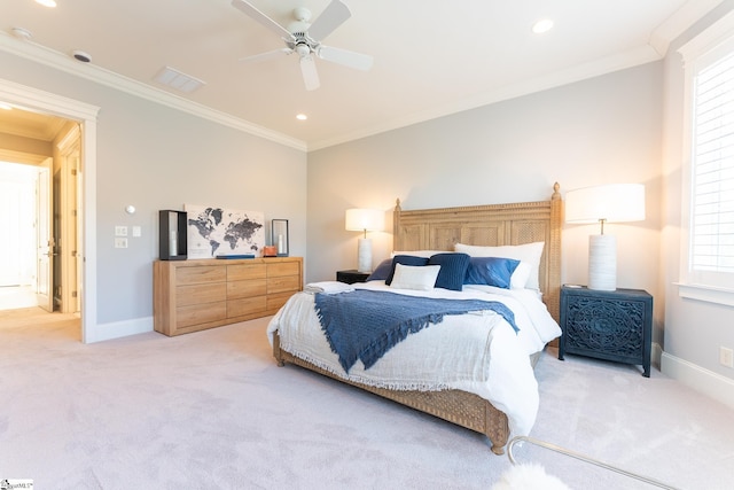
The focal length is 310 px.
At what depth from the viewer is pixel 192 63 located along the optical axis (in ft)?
9.92

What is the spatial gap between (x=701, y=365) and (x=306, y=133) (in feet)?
16.6

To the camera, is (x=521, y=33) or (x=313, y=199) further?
(x=313, y=199)

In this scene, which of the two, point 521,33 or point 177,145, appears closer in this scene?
point 521,33

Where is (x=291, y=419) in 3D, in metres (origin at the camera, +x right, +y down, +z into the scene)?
(-0.45, 1.04, 1.84)

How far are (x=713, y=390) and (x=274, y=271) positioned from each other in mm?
4447

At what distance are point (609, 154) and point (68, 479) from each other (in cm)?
441

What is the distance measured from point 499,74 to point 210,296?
410 centimetres

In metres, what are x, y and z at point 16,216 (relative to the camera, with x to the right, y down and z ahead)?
(-8.19, -0.67, 7.20)

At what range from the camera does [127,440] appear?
5.34 ft

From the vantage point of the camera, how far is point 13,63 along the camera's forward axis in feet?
9.02

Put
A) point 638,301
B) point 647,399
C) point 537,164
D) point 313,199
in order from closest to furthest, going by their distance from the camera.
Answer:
point 647,399 → point 638,301 → point 537,164 → point 313,199

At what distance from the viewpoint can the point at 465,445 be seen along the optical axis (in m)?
1.61

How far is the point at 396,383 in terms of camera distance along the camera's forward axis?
1.87m

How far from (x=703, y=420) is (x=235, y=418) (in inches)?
109

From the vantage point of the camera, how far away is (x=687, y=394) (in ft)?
7.03

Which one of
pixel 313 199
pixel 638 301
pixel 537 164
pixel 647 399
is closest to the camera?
pixel 647 399

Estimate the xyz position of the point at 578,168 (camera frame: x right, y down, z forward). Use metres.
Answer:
(2.13, -0.78, 3.11)

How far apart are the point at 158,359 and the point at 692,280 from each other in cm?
436

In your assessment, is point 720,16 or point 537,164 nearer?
point 720,16

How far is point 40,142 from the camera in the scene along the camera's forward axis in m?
4.76

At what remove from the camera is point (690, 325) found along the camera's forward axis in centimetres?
231

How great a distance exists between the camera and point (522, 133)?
11.2ft
